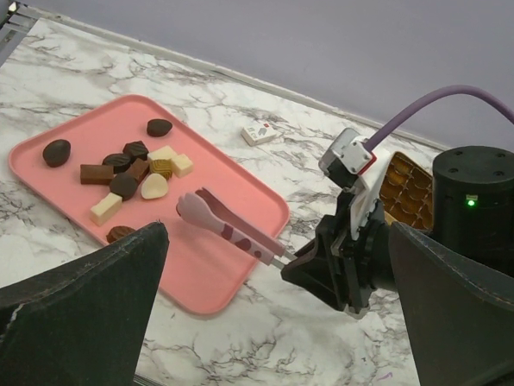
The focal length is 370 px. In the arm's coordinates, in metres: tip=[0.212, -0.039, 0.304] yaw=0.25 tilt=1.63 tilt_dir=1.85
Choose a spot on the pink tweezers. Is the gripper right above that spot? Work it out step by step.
Pink tweezers: at (203, 211)
Where the gripper would land: below the picture
Gap right in the picture ~ -0.001 m
Gap up in the picture ~ 0.170 m
Picture right, in the arm's axes = (cos(yaw), sin(yaw)) = (cos(0.25), sin(0.25)) = (0.969, 0.247)
Picture up, in the arm's axes = (-sin(yaw), cos(yaw)) = (-0.247, 0.969)
Move = gap right * picture right + gap up * picture up = -0.001 * (0.969, 0.247) + 0.170 * (-0.247, 0.969) = (-0.043, 0.164) m
New position = tip + move = (0.212, -0.039) + (-0.043, 0.164) = (0.169, 0.125) m
Length of the move = sqrt((-0.043)**2 + 0.164**2) = 0.170 m
Lined up (within 0.02 m)? 0.170 >= 0.02, so no
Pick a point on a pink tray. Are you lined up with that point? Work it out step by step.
Pink tray: at (209, 267)
Where the gripper would land: below the picture
Gap right in the picture ~ 0.029 m
Gap up in the picture ~ 0.150 m
Picture right, in the arm's axes = (cos(yaw), sin(yaw)) = (cos(0.25), sin(0.25)) = (0.969, 0.247)
Picture up, in the arm's axes = (-sin(yaw), cos(yaw)) = (-0.247, 0.969)
Move = gap right * picture right + gap up * picture up = 0.029 * (0.969, 0.247) + 0.150 * (-0.247, 0.969) = (-0.009, 0.153) m
New position = tip + move = (0.212, -0.039) + (-0.009, 0.153) = (0.203, 0.114) m
Length of the move = sqrt((-0.009)**2 + 0.153**2) = 0.153 m
Lined up (within 0.02 m)? 0.153 >= 0.02, so no
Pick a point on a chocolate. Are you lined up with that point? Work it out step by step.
Chocolate: at (56, 152)
Where the gripper would land: below the picture
Gap right in the picture ~ -0.176 m
Gap up in the picture ~ 0.241 m
Picture right, in the arm's axes = (cos(yaw), sin(yaw)) = (cos(0.25), sin(0.25)) = (0.969, 0.247)
Picture up, in the arm's axes = (-sin(yaw), cos(yaw)) = (-0.247, 0.969)
Move = gap right * picture right + gap up * picture up = -0.176 * (0.969, 0.247) + 0.241 * (-0.247, 0.969) = (-0.230, 0.190) m
New position = tip + move = (0.212, -0.039) + (-0.230, 0.190) = (-0.018, 0.151) m
Length of the move = sqrt((-0.230)**2 + 0.190**2) = 0.298 m
Lined up (within 0.02 m)? 0.298 >= 0.02, so no
